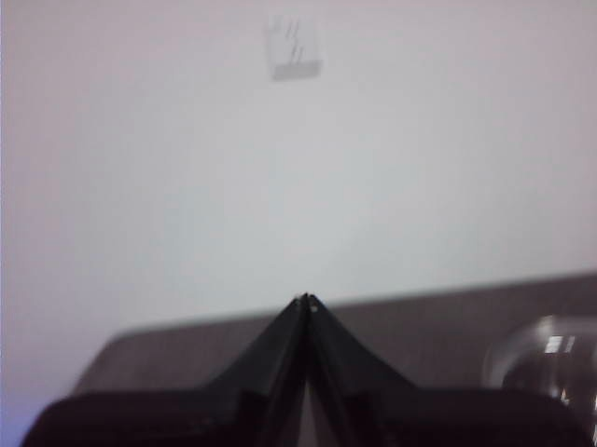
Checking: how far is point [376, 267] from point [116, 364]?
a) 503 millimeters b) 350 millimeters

a) 503 millimeters

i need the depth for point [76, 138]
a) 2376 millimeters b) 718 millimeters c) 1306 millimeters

b) 718 millimeters

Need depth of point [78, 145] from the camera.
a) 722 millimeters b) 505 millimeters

a) 722 millimeters

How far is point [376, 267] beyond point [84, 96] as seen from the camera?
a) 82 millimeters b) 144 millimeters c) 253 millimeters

b) 144 millimeters

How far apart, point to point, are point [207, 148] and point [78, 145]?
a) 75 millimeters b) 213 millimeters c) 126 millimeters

b) 213 millimeters

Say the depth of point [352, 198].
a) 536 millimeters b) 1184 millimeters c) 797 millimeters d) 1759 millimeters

c) 797 millimeters

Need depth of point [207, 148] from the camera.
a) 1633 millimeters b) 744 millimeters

b) 744 millimeters

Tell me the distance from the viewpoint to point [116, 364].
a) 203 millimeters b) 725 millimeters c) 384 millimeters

b) 725 millimeters

